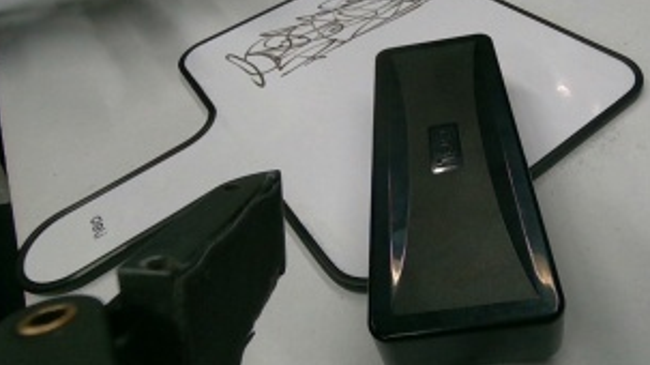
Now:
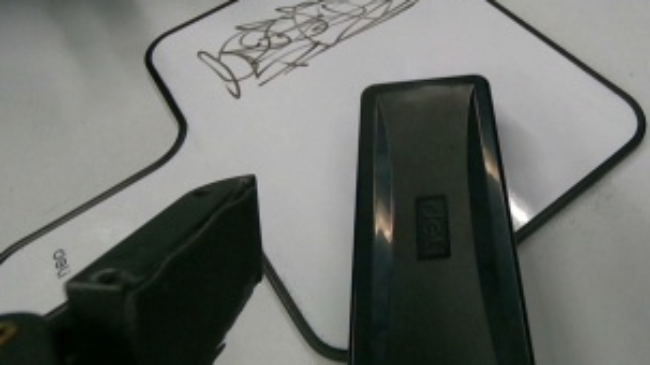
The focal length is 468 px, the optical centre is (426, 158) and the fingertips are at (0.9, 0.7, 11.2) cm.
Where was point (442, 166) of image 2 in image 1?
[452, 102]
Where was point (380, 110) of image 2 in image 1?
[393, 66]
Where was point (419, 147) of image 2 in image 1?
[430, 89]
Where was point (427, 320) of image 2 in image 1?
[444, 218]
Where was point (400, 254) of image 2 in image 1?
[415, 170]
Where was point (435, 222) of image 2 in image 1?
[448, 144]
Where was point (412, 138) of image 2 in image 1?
[423, 83]
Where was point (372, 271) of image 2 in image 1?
[388, 190]
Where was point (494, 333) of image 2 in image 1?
[508, 223]
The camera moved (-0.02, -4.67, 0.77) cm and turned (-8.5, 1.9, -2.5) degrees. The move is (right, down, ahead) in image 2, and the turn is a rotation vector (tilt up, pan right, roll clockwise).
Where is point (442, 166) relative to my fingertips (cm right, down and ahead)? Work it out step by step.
Same point in image 1: (452, 102)
Lens distortion: small
Corrected for the turn = (452, 102) rotated by (8.5, -1.9, 2.5) degrees = (441, 31)
Disparity in y = 31 - 166 = -135 px
Pixels from centre = 31 - 158 = -127 px
Depth = (focal length * move down - pixels from centre * move ahead) / disparity = (468 * (-4.67) - (-127) * 0.77) / (-135) = (-2185.56 - (-97.79)) / (-135) = -2087.77 / (-135) = 15.5 cm
Right of the camera = (x - centre x) * depth / focal length = (442 - 426) * 15.5 / 468 = 0.5 cm
Down from the camera = (y - centre y) * depth / focal length = (166 - 158) * 15.5 / 468 = 0.3 cm
From the fingertips = (right, down, depth) - fingertips = (0.5, 0.3, 15.5) - (0.9, 0.7, 11.2) = (-0.4, -0.4, 4.3) cm
Between the fingers? no
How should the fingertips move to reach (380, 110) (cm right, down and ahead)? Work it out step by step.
Same point in image 1: (393, 66)
Lens distortion: small
Corrected for the turn = (393, 66) rotated by (8.5, -1.9, 2.5) degrees = (381, -11)
Disparity in y = -11 - 110 = -121 px
Pixels from centre = -11 - 158 = -169 px
Depth = (focal length * move down - pixels from centre * move ahead) / disparity = (468 * (-4.67) - (-169) * 0.77) / (-121) = (-2185.56 - (-130.13)) / (-121) = -2055.43 / (-121) = 17.0 cm
Right of the camera = (x - centre x) * depth / focal length = (380 - 426) * 17.0 / 468 = -1.7 cm
Down from the camera = (y - centre y) * depth / focal length = (110 - 158) * 17.0 / 468 = -1.7 cm
From the fingertips = (right, down, depth) - fingertips = (-1.7, -1.7, 17.0) - (0.9, 0.7, 11.2) = (-2.6, -2.4, 5.8) cm
Between the fingers? no
